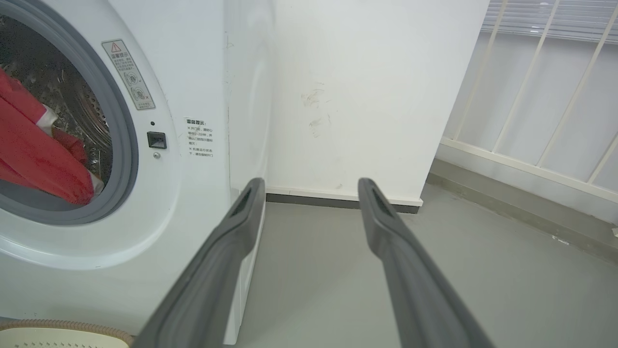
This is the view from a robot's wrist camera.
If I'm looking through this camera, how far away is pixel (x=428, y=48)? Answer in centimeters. ~81.4 centimeters
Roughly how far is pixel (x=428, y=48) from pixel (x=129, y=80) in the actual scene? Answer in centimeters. ~88.2 centimeters
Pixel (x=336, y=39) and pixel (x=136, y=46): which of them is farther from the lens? pixel (x=336, y=39)
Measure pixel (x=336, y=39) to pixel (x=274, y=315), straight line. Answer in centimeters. ~85.2 centimeters
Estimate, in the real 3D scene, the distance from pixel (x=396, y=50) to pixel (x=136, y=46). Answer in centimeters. ~79.2 centimeters
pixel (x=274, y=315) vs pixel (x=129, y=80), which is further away pixel (x=274, y=315)
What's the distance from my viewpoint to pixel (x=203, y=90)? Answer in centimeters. ~27.1 centimeters
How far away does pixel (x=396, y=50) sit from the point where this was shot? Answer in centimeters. ~81.5 centimeters
